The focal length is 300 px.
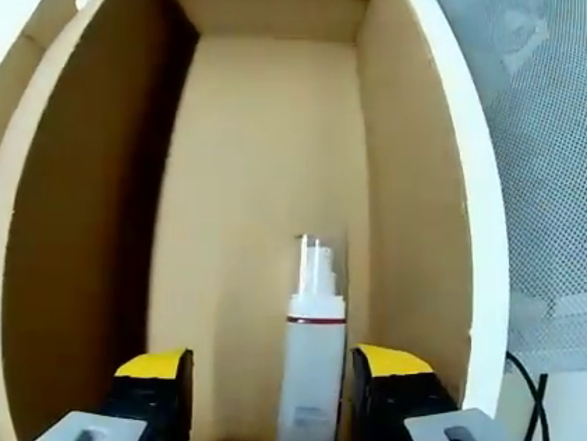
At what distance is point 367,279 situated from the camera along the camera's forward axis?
0.164 m

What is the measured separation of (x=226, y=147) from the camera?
0.172 meters

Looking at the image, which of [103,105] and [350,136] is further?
[350,136]

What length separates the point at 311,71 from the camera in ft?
0.635

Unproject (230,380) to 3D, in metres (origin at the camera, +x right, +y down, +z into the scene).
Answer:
(-0.033, 0.088, 0.143)

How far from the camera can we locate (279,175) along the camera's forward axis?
17.2cm

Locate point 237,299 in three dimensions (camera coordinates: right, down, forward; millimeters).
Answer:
(-30, 43, 153)

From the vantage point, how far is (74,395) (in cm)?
8.8

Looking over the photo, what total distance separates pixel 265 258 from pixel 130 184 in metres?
0.089

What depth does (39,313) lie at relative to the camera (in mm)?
77

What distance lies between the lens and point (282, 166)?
17.3 centimetres

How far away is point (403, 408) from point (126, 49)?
20.1cm

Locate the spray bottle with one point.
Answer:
(310,370)

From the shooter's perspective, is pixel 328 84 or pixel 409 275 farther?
pixel 328 84

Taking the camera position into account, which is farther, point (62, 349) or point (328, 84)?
point (328, 84)

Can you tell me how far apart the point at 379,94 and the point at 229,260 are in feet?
0.422

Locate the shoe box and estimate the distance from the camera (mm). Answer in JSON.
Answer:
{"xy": [265, 166], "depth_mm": 172}

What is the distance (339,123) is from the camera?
186mm

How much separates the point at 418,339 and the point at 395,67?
0.429 ft
